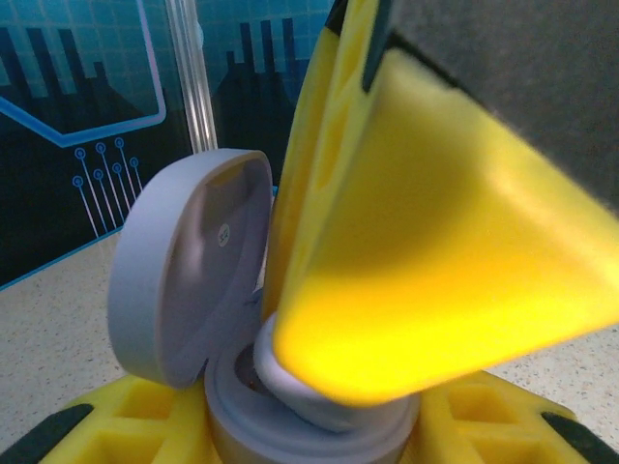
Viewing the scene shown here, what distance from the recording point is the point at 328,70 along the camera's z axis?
0.075 metres

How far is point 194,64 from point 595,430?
77.9cm

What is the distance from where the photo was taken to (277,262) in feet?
0.241

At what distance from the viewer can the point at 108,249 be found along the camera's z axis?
0.549m

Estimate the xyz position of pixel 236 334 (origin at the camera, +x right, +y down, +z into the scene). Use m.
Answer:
(-0.015, 0.021, 0.076)

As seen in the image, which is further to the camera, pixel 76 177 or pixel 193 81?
pixel 193 81

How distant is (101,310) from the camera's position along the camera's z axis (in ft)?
1.349

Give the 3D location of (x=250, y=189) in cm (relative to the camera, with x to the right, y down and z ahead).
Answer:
(-1.5, -1.0, 9.3)

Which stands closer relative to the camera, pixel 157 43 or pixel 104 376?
pixel 104 376

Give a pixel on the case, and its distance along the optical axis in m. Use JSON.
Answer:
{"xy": [290, 440], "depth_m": 0.054}

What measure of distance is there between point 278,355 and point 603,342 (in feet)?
1.269

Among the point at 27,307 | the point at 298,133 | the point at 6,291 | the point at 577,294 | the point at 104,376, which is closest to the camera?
the point at 577,294

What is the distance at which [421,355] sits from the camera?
0.041 metres

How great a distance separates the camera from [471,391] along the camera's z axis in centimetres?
6.8

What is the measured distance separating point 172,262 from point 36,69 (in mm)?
604

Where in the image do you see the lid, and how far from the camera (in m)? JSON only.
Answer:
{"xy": [184, 271], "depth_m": 0.068}

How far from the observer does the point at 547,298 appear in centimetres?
3.4

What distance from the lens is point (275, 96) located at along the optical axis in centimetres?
70.7

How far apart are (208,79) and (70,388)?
2.014 feet
